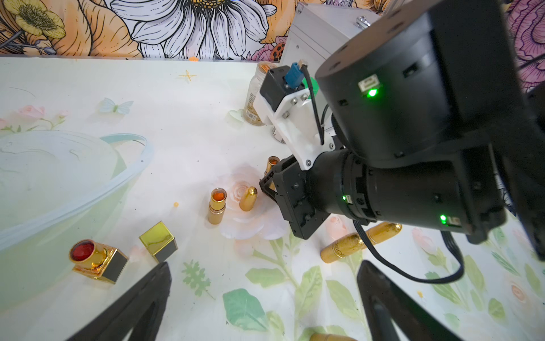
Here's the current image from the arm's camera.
> Give the horizontal offset in the image from the fingertips to the gold bullet lipstick at (99, 259).
13.7 cm left
> How far must the jaws travel forward to reach the level of the gold bullet lipstick at (99, 259)?
4.5 cm
